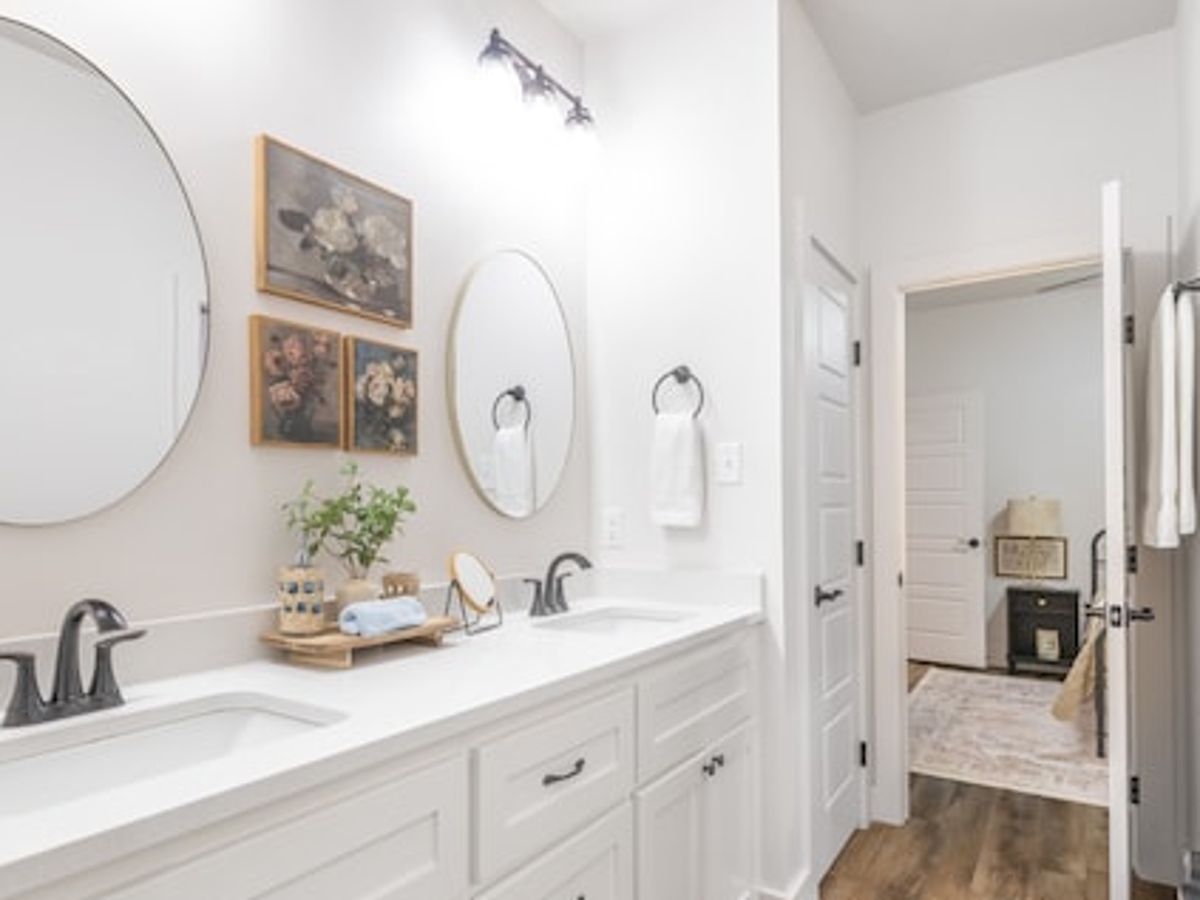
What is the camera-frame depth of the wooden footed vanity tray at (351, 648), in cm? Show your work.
Edge pixels: (261, 642), (459, 624)
Actual size across the line of sight ≈ 37.9 cm
Size in the image = √((459 − 261)² + (642 − 624)²) = 199 px
Focal length ≈ 780 px
Distance from the camera = focal length × actual size / size in the image = 780 × 37.9 / 199 = 148.6 cm
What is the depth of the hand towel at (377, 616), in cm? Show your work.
Edge pixels: (338, 623), (426, 611)
Actual size across the line of sight ≈ 17.5 cm
Size in the image = √((426 − 338)² + (623 − 611)²) = 89 px
Distance from the camera = focal length × actual size / size in the image = 780 × 17.5 / 89 = 153.4 cm
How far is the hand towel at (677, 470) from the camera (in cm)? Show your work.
Edge pixels: (678, 413), (677, 529)
Actual size across the line of sight ≈ 34.1 cm
Size in the image = √((678 − 677)² + (529 − 413)²) = 116 px
Distance from the camera = focal length × actual size / size in the image = 780 × 34.1 / 116 = 229.3 cm
